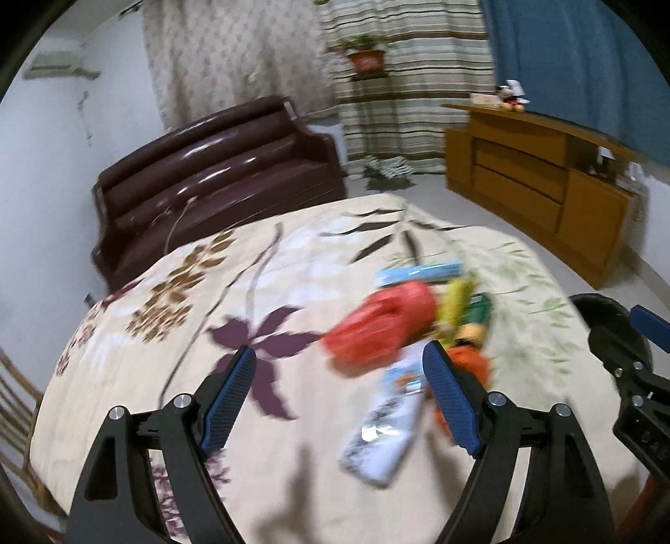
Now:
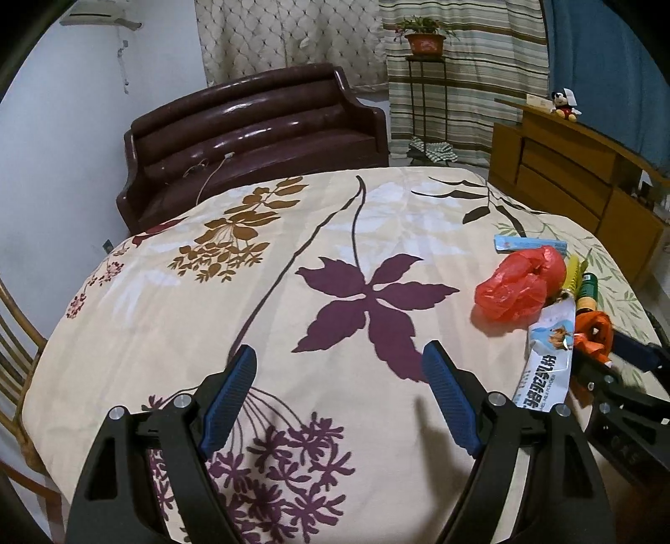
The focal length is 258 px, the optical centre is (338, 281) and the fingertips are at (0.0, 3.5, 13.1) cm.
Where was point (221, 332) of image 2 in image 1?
[156, 383]
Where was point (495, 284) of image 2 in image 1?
[338, 332]
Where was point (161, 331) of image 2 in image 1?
[121, 383]
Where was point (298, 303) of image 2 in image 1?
[203, 357]
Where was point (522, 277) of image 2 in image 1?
[368, 322]
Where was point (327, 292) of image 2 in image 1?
[224, 346]
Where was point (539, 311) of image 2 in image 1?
[394, 351]
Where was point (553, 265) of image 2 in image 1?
[413, 302]
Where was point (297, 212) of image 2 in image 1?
[218, 271]
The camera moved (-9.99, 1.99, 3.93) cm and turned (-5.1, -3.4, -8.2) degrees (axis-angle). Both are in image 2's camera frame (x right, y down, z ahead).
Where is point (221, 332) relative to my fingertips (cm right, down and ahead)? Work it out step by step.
In image 1: (156, 383)
Lens distortion: too large to triangulate
Depth by eye ≈ 18.7 cm
Right of the camera ≈ -9.3 cm
Down from the camera ≈ 4.1 cm
Offset = (right, down, depth) − fingertips = (-9.3, 4.1, 18.7) − (0.0, 3.5, 13.1) = (-9.3, 0.6, 5.6) cm
Is that point where the fingertips would close? no
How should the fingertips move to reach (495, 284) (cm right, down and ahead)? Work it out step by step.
In image 1: (338, 332)
Lens distortion: too large to triangulate
Depth by eye ≈ 14.9 cm
Right of the camera ≈ 10.5 cm
Down from the camera ≈ 0.2 cm
Offset = (right, down, depth) − fingertips = (10.5, 0.2, 14.9) − (0.0, 3.5, 13.1) = (10.5, -3.3, 1.8) cm
Is that point where the fingertips would close? no
